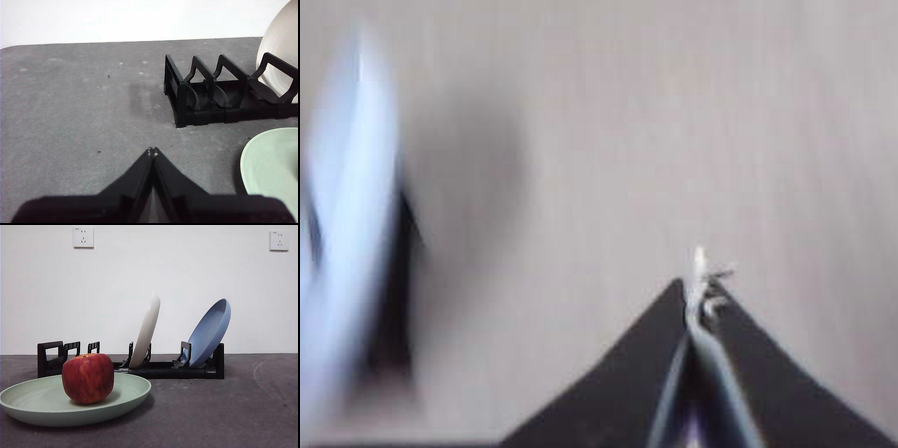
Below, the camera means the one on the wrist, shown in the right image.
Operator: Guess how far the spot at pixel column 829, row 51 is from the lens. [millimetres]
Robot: approximately 655 mm
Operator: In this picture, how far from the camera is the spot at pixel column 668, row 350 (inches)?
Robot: approximately 4.0 in
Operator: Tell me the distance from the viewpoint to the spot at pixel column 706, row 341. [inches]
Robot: approximately 4.2 in
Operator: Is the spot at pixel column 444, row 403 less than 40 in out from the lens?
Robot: yes
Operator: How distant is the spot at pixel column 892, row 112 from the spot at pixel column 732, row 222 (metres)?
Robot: approximately 0.177 m
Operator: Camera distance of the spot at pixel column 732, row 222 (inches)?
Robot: approximately 22.1 in
